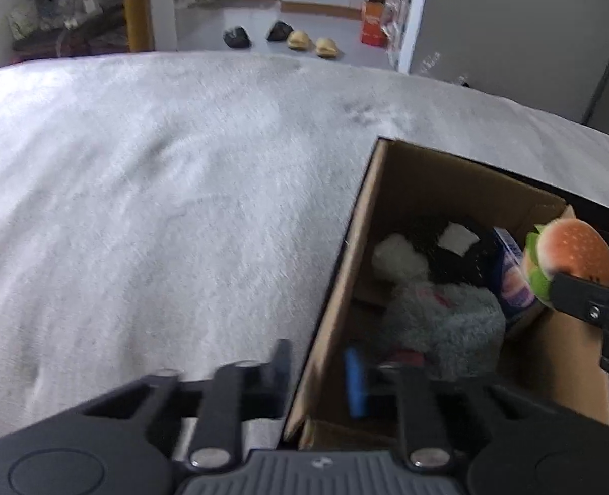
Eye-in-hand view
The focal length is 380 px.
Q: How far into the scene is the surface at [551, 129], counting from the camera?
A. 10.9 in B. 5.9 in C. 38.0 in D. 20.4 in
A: D
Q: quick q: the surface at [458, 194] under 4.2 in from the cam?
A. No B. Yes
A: A
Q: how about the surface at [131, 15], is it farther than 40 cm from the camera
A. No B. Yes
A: B
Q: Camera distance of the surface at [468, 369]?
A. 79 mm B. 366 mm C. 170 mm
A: C
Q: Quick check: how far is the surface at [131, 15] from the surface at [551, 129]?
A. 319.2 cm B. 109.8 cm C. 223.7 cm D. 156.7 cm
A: B
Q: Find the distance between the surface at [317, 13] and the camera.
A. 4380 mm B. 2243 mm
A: B
